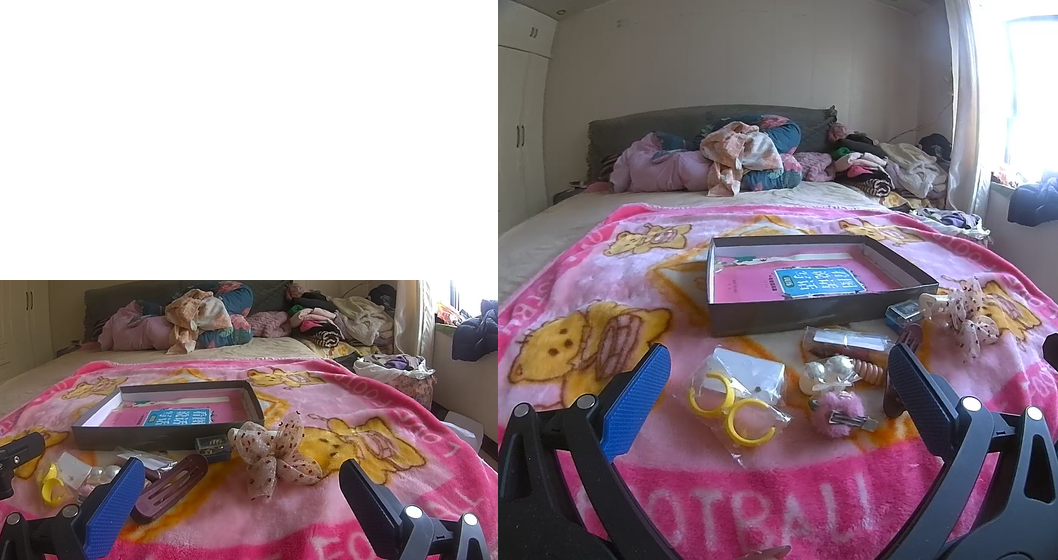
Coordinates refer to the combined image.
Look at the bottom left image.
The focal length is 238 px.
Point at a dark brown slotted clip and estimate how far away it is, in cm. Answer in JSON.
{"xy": [171, 487], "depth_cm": 24.0}
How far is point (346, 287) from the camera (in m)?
2.262
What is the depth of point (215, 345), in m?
1.366
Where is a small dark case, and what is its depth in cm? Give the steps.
Position in the image: (213, 444)
Opposite edges: (211, 436), (216, 462)
Span in pixels = sqrt((216 - 211)^2 + (462 - 436)^2) = 26 px
Physical span ≈ 3.5 cm
Depth = focal length * physical span / span in pixels = 238 * 3.5 / 26 = 32.0 cm
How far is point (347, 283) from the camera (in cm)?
225.1
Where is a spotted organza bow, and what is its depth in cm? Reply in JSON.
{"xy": [271, 454], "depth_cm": 27.0}
